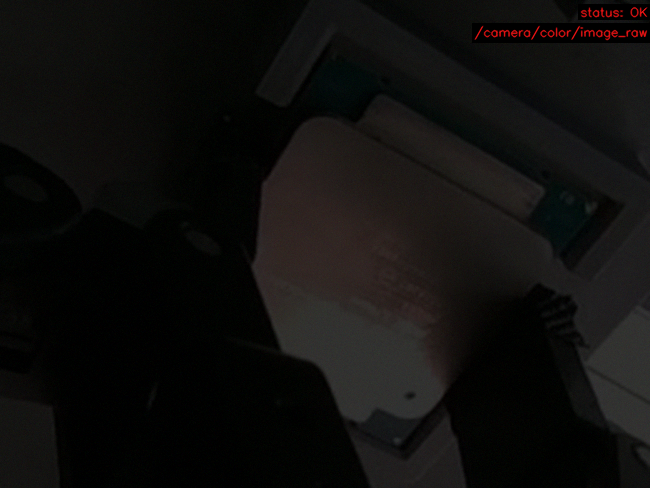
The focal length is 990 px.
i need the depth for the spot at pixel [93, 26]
141 mm
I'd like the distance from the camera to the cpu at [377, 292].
147 mm
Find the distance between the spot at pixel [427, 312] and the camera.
148 mm
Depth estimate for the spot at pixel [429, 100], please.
136 mm
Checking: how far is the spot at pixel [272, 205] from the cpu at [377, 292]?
21 mm
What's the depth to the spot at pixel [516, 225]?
143 mm
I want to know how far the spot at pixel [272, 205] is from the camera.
139 mm
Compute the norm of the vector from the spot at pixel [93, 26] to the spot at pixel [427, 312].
63 mm
